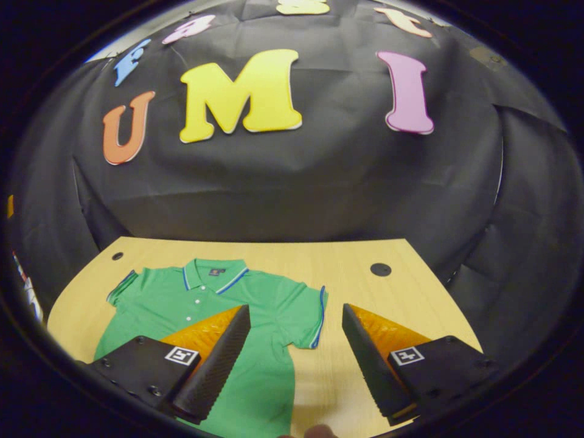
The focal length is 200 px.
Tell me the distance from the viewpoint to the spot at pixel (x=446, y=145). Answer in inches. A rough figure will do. ~16in
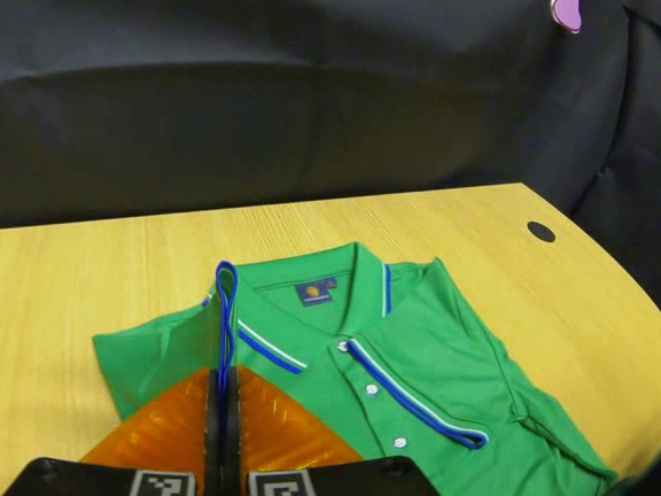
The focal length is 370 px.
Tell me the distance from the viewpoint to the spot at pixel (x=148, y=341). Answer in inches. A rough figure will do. ~9in
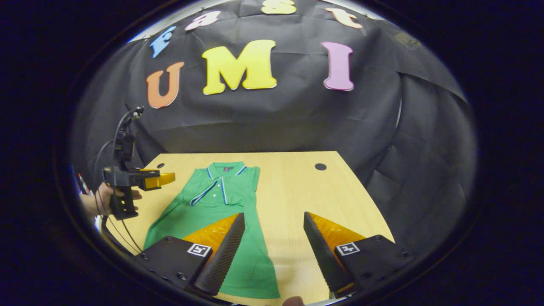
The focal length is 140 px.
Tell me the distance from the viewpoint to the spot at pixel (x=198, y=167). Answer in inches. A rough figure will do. ~23in
